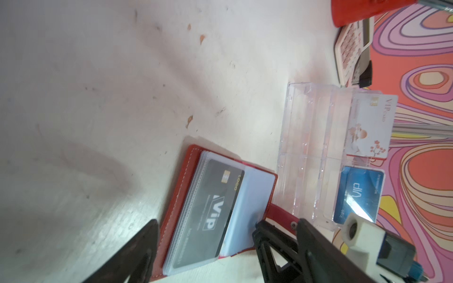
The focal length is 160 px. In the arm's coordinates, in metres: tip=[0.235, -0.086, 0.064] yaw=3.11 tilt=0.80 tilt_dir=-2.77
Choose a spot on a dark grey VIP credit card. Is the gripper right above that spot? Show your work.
Dark grey VIP credit card: at (214, 199)
Where the gripper would land: (184, 197)
Offset right in the image ≈ 0.029 m
Offset up in the image ≈ -0.012 m
Image right, in the arm's axes = (cos(yaw), sin(yaw)) = (cos(3.11), sin(3.11)) = (-1.000, 0.032)
Image up, in the arm's axes = (-sin(yaw), cos(yaw)) = (-0.032, -1.000)
Move = offset right · image right + offset up · image up = 0.029 · (-1.000, 0.032) + (-0.012) · (-0.032, -1.000) = (-0.029, 0.013) m
Goal = tip + move = (0.235, -0.086) + (-0.029, 0.013) = (0.206, -0.073) m
Distance to move = √((-0.029)² + 0.013²) = 0.032 m
Lined up (within 0.02 m)? 0.032 ≥ 0.02, so no
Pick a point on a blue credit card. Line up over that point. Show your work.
Blue credit card: at (361, 182)
Where the gripper would land: (184, 197)
Offset right in the image ≈ 0.255 m
Offset up in the image ≈ -0.039 m, after correcting for the viewing angle (in raw pixels, the point is above the landing spot)
Image right, in the arm's axes = (cos(yaw), sin(yaw)) = (cos(3.11), sin(3.11)) = (-1.000, 0.032)
Image up, in the arm's axes = (-sin(yaw), cos(yaw)) = (-0.032, -1.000)
Move = offset right · image right + offset up · image up = 0.255 · (-1.000, 0.032) + (-0.039) · (-0.032, -1.000) = (-0.254, 0.047) m
Goal = tip + move = (0.235, -0.086) + (-0.254, 0.047) = (-0.019, -0.039) m
Distance to move = √((-0.254)² + 0.047²) = 0.258 m
Already lined up (within 0.02 m)? 0.258 ≥ 0.02, so no
